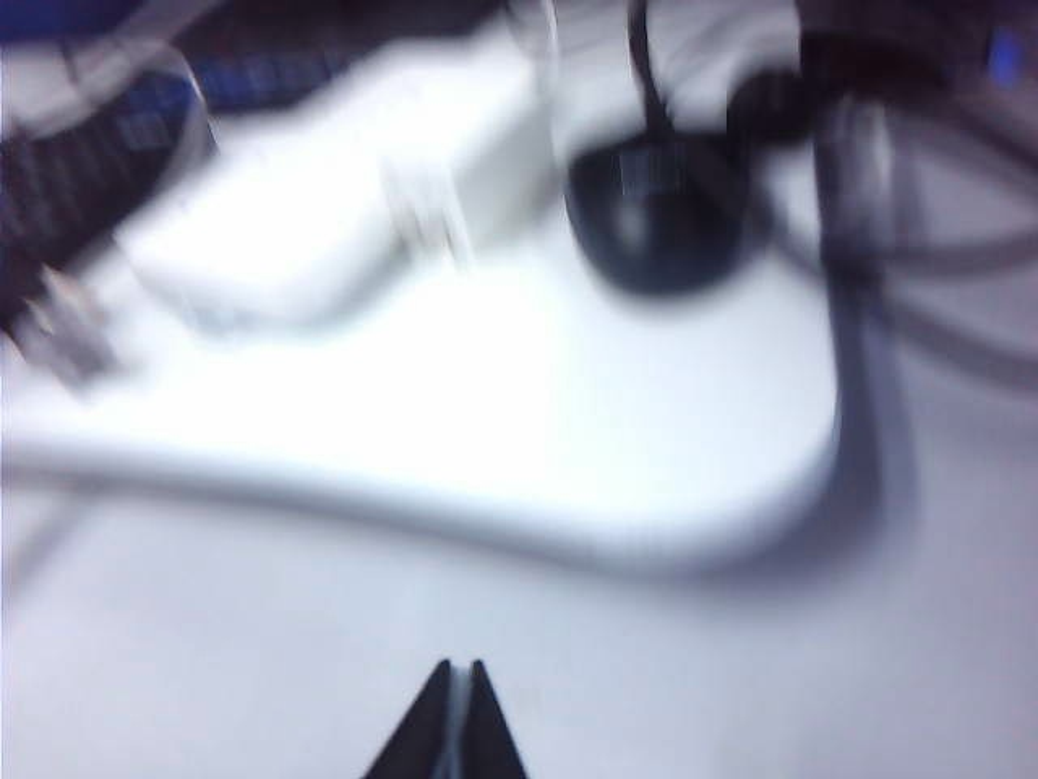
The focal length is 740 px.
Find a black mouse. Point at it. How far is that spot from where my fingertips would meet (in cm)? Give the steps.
Where the fingertips would meet: pixel (459, 673), depth ≈ 9.6 cm
Black mouse: pixel (657, 202), depth ≈ 22.8 cm
Forward = object depth - fingertip depth = 22.8 - 9.6 = 13.2 cm
Right of the fingertips ≈ 4.9 cm
Down from the fingertips ≈ -9.4 cm
Total distance = sqrt(forward^2 + right^2 + down^2) = sqrt(13.2^2 + 4.9^2 + (-9.4)^2) = 16.9 cm
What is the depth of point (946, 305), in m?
0.297
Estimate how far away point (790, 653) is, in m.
0.204
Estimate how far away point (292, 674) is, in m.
0.222
